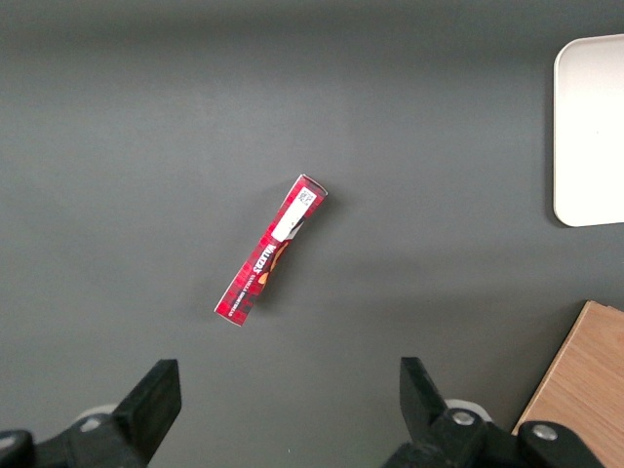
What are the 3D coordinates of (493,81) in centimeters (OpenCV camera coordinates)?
(25.6, -22.6, 53.8)

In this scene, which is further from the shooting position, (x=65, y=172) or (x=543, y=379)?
(x=543, y=379)

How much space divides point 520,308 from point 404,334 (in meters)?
0.186

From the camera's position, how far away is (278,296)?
0.588 metres

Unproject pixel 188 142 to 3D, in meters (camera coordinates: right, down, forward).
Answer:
(-0.184, -0.140, 0.549)

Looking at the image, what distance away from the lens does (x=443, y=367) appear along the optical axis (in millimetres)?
611

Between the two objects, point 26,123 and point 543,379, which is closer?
point 26,123

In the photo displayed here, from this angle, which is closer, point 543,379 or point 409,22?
point 409,22

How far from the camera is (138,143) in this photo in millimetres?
549

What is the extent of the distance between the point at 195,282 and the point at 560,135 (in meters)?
0.588

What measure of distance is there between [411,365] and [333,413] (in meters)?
0.551

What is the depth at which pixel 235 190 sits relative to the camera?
1.841 ft

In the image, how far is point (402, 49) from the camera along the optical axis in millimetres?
528

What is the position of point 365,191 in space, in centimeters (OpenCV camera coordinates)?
(7.5, -7.0, 56.1)

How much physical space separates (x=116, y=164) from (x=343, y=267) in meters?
0.371

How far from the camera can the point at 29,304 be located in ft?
1.929

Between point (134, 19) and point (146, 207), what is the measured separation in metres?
0.259

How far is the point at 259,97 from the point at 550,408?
63.5 cm

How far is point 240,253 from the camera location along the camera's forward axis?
577 millimetres

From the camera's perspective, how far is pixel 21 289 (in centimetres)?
58.4

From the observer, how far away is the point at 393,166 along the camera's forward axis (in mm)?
556
